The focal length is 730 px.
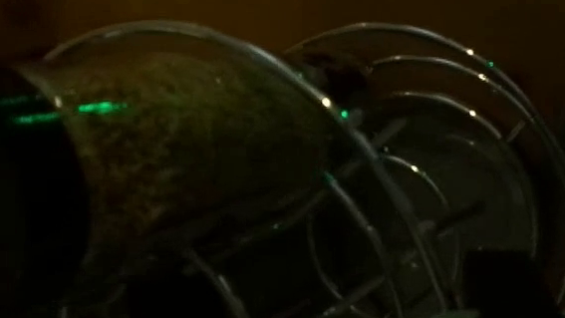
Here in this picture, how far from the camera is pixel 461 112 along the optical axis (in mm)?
313

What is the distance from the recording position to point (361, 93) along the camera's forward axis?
336 mm

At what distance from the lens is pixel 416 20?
1.080 ft

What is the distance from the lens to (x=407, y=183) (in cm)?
33.4

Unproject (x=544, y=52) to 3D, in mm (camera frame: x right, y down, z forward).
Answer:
(110, -45, 301)

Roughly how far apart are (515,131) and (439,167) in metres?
0.039

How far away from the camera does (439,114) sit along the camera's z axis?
1.057 feet

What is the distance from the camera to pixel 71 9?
0.439m

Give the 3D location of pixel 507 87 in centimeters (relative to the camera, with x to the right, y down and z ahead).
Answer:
(9.6, -3.1, 30.6)

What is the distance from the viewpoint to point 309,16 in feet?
1.176

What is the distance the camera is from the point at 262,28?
1.225ft

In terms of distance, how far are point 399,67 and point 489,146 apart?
55 millimetres

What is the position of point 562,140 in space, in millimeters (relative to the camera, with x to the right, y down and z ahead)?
(118, -8, 299)

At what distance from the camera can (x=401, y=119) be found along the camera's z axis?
1.063 ft
